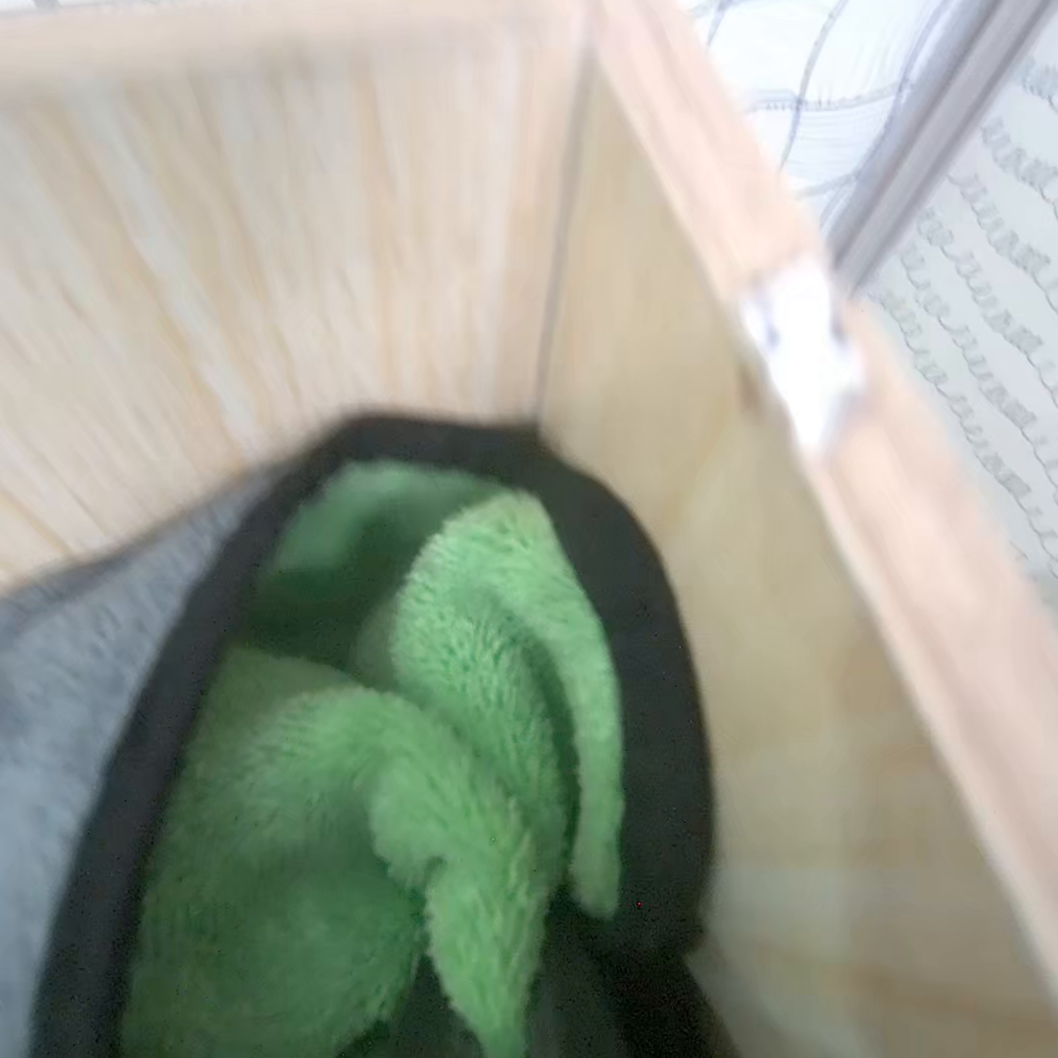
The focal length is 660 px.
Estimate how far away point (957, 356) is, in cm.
42.2
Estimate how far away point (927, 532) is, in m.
0.051
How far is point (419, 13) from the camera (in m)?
0.064
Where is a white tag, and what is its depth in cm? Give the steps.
Location: (816, 374)
Edge pixels: (774, 277), (841, 421)
Size in pixels = sqrt((841 - 774)^2 + (421 - 277)^2) = 159 px
True size ≈ 1.3 cm
Depth = focal length * true size / size in pixels = 660 * 1.3 / 159 = 5.4 cm
